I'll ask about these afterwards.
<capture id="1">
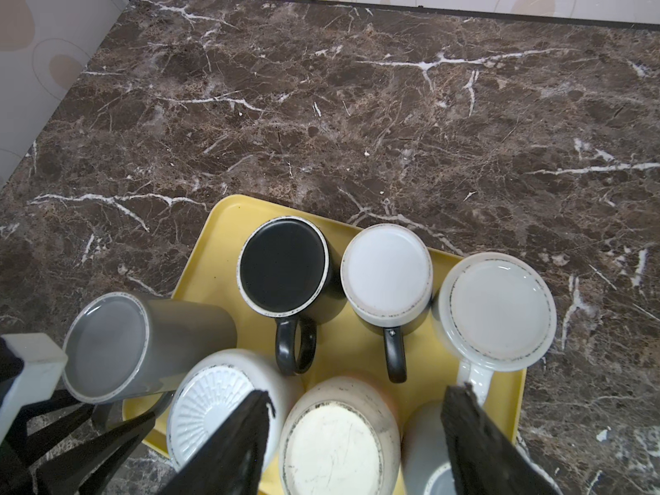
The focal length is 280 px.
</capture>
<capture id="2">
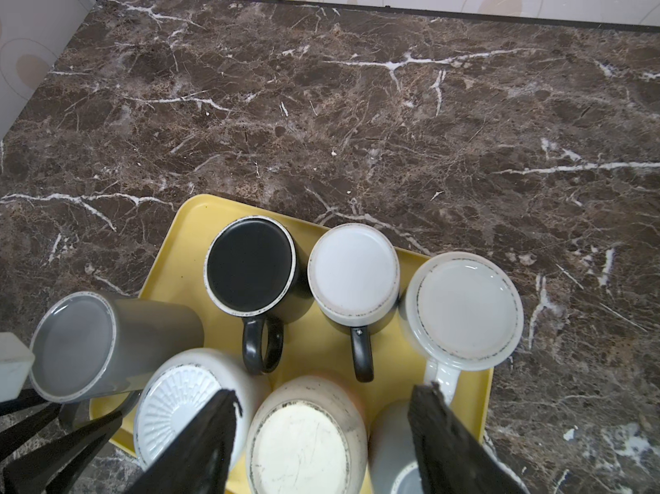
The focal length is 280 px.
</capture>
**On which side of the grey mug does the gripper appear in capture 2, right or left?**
Right.

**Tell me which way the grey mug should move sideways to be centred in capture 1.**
Right.

